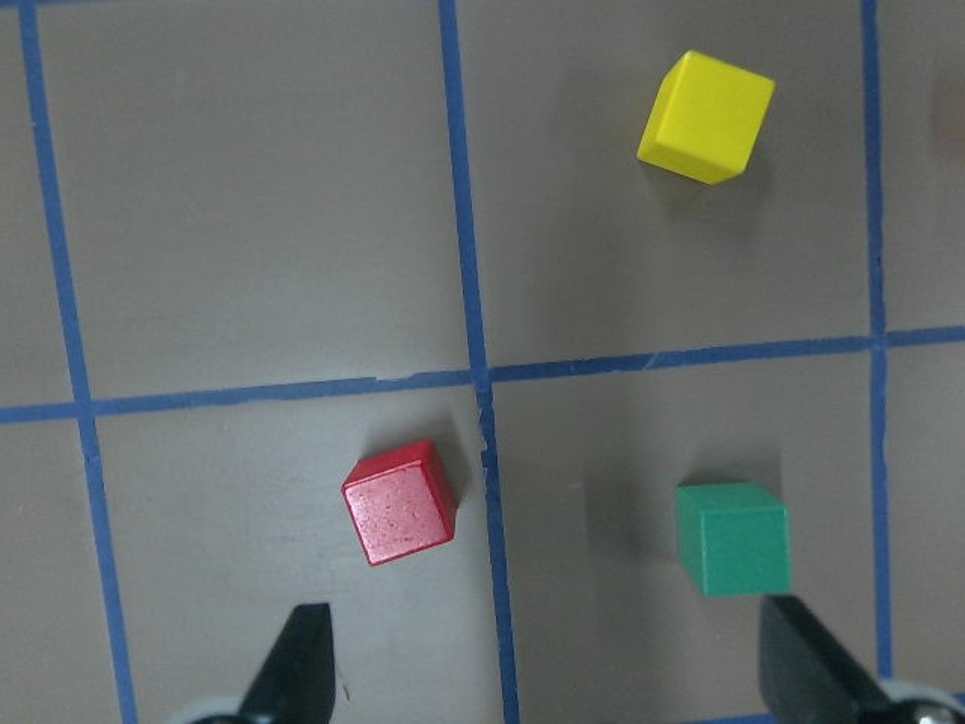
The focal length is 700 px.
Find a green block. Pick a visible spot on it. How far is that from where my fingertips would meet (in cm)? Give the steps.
Where the fingertips would meet: at (540, 615), depth ≈ 16.0 cm
Green block: at (732, 524), depth ≈ 38.2 cm
Forward = object depth - fingertip depth = 38.2 - 16.0 = 22.2 cm
Right of the fingertips ≈ 12.2 cm
Down from the fingertips ≈ 3.0 cm
Distance = sqrt(forward^2 + right^2 + down^2) = sqrt(22.2^2 + 12.2^2 + 3.0^2) = 25.5 cm
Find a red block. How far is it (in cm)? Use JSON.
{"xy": [400, 498], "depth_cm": 37.6}
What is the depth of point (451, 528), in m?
0.382
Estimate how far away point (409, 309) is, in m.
0.416
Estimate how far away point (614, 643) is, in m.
0.442
